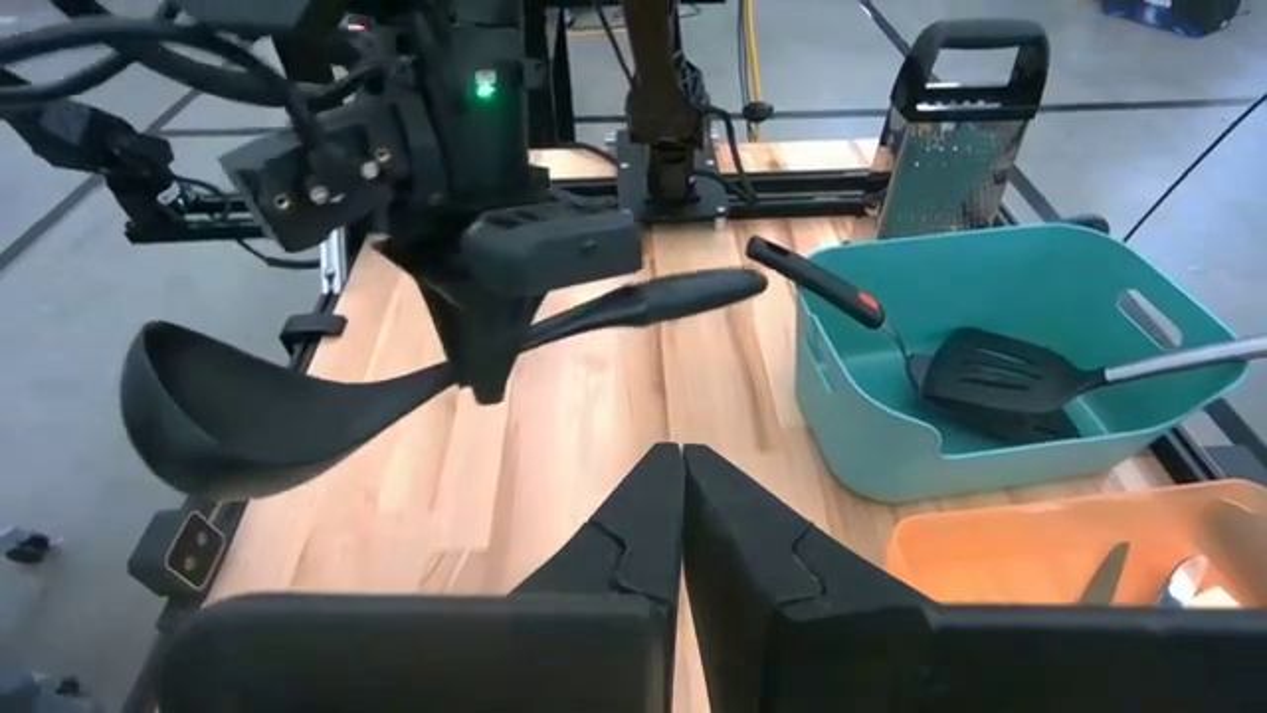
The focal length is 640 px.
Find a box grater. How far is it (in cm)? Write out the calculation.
Pixel: (953, 135)
Edges: (889, 111), (1019, 147)
Apparent size = √((1019 - 889)² + (147 - 111)²) = 135 px
Actual size ≈ 12.1 cm
Distance = focal length · actual size / apparent size = 640 · 12.1 / 135 = 57.4 cm
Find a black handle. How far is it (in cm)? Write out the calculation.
Pixel: (846, 298)
Edges: (749, 240), (883, 320)
Apparent size = √((883 - 749)² + (320 - 240)²) = 156 px
Actual size ≈ 11.8 cm
Distance = focal length · actual size / apparent size = 640 · 11.8 / 156 = 48.4 cm
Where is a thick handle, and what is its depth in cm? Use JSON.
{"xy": [1242, 349], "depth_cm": 41.1}
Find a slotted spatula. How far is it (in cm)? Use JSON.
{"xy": [996, 373], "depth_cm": 50.7}
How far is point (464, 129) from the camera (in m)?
0.24
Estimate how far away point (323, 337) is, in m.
0.63
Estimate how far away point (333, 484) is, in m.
0.51
